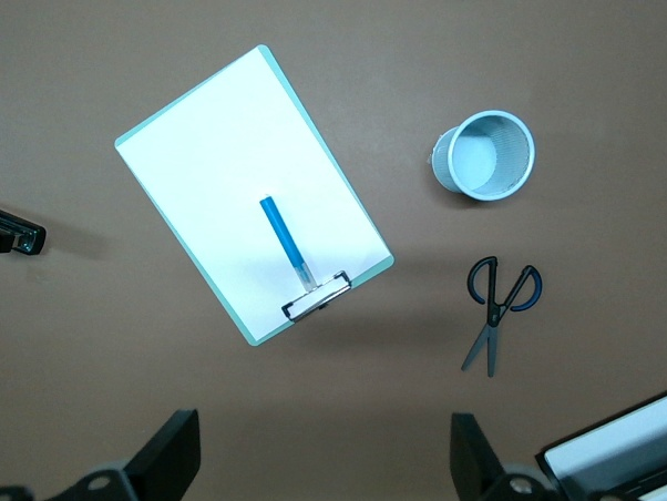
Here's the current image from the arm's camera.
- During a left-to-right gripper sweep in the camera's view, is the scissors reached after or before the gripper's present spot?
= after
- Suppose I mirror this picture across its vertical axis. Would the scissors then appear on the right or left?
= left
